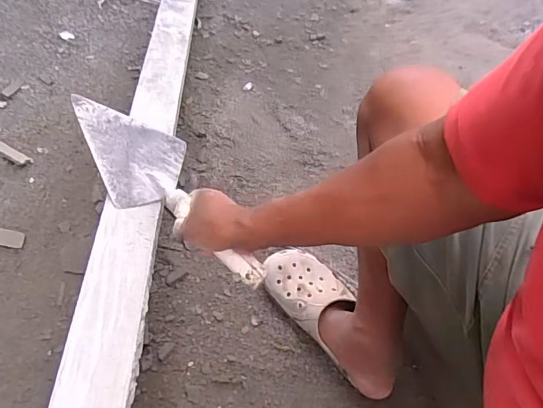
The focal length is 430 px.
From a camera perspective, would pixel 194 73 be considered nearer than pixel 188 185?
No

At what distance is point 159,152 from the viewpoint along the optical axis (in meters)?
0.614

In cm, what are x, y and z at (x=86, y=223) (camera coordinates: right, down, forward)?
(-35.2, 3.6, 80.0)

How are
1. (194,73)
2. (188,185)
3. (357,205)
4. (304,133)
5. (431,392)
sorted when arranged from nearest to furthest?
(357,205)
(431,392)
(188,185)
(304,133)
(194,73)

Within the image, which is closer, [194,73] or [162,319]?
[162,319]

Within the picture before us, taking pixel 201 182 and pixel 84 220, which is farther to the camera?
pixel 201 182

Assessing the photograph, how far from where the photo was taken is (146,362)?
67.1 centimetres

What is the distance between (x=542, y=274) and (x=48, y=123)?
0.974 m

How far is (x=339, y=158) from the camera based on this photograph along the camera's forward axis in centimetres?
97.2

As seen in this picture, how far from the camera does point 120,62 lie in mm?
1119

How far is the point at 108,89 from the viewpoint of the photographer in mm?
1053

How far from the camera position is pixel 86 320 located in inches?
19.38

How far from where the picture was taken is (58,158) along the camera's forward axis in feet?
2.910

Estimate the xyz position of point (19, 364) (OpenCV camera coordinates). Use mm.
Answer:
(-391, 247, 651)

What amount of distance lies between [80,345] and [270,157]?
0.598 m

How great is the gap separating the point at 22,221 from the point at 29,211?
0.023 metres

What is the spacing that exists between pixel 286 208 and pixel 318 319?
31.1 cm

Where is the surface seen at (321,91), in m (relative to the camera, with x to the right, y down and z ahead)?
(0.128, -0.290, 1.102)

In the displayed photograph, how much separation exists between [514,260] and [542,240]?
0.211 m

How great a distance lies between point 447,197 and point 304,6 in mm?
1160

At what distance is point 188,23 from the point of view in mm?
942

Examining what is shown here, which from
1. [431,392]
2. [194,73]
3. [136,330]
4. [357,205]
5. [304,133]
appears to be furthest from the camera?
[194,73]

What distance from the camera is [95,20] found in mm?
1205
